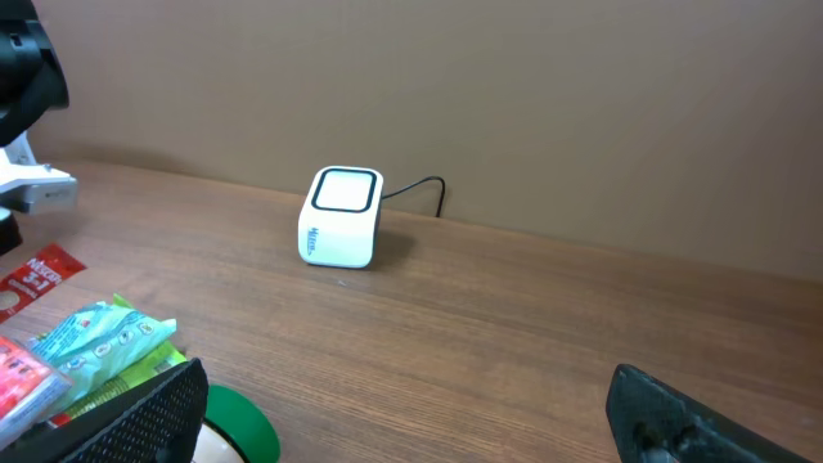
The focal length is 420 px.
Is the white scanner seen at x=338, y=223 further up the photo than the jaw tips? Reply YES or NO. YES.
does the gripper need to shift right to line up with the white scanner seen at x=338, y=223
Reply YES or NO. NO.
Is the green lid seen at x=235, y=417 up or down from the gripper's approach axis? down
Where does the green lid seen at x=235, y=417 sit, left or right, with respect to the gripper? left
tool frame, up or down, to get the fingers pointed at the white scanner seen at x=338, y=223 down
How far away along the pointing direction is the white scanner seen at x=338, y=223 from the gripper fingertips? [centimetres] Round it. 37
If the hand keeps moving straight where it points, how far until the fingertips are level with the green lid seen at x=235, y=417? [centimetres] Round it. 9
